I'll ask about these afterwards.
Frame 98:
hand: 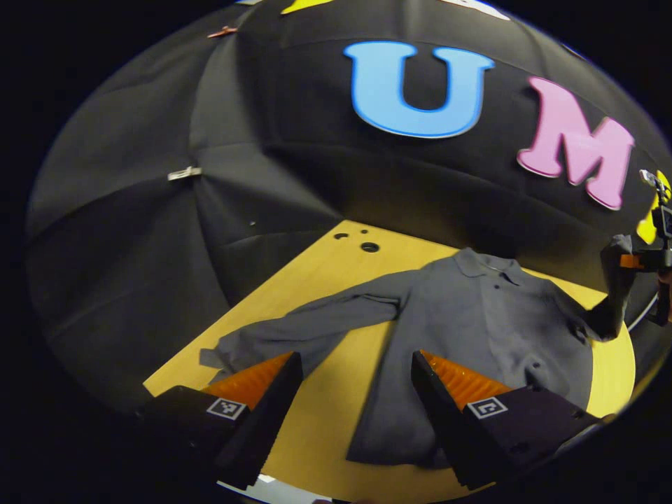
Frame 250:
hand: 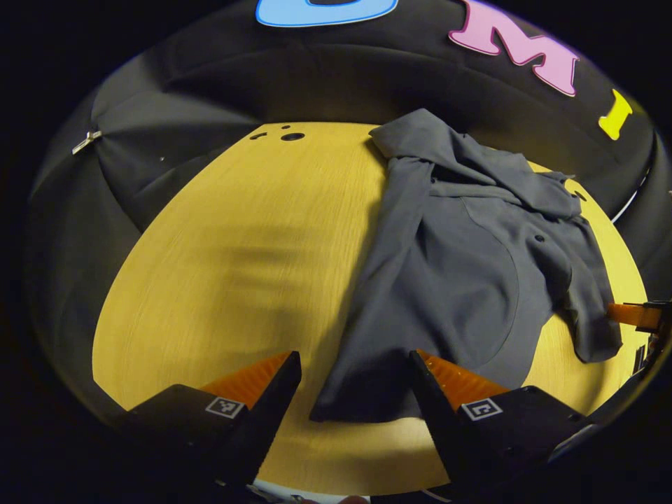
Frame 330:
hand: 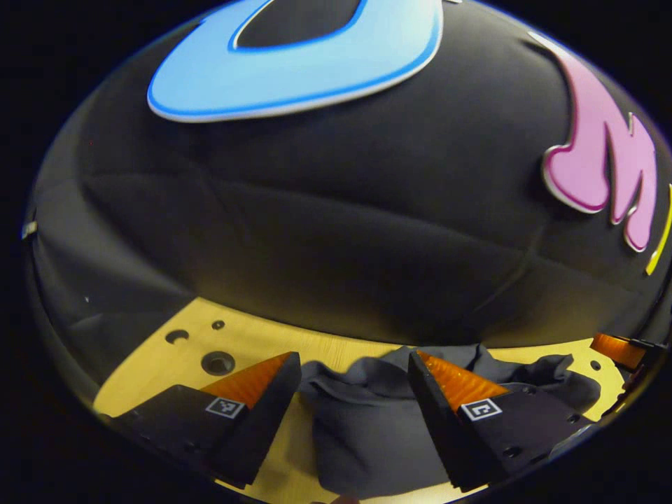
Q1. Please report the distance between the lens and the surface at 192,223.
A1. Estimated at 0.237 m.

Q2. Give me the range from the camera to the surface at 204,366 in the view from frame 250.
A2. 0.141 m.

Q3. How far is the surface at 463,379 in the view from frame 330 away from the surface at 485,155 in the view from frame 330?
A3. The distance is about 0.179 m.

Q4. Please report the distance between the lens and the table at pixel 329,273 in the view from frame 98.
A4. 0.520 m, roughly.

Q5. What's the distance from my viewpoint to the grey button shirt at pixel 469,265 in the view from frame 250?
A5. The camera is 0.191 m from the grey button shirt at pixel 469,265 in the view from frame 250.

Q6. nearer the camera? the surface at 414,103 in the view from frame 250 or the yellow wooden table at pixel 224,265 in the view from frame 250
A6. The yellow wooden table at pixel 224,265 in the view from frame 250 is nearer the lens.

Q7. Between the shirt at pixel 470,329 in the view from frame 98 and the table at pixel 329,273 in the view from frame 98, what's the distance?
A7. About 0.335 m apart.

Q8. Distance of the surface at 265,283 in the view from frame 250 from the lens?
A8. Approximately 0.198 m.

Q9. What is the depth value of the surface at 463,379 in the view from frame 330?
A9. Around 0.085 m.

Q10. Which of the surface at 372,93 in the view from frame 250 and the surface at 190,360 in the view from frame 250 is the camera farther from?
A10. The surface at 372,93 in the view from frame 250 is further away.

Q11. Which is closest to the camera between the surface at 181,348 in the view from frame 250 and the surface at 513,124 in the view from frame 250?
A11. I'd say the surface at 181,348 in the view from frame 250.

